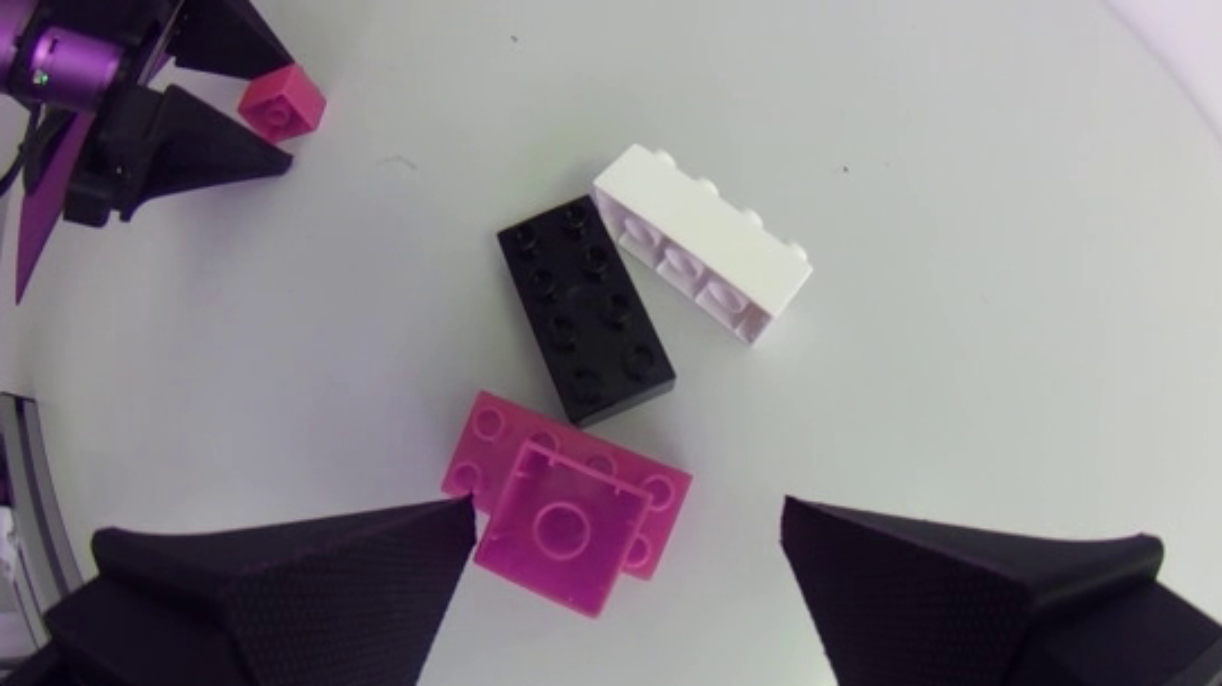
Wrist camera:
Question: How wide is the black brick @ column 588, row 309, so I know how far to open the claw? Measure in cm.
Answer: 3.1 centimetres

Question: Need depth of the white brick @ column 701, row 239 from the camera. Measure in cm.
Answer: 13.3 centimetres

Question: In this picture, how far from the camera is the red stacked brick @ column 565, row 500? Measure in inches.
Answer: 4.4 inches

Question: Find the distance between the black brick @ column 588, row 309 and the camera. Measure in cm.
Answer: 14.2 centimetres

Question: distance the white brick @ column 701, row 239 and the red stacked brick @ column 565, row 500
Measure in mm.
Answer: 75 millimetres

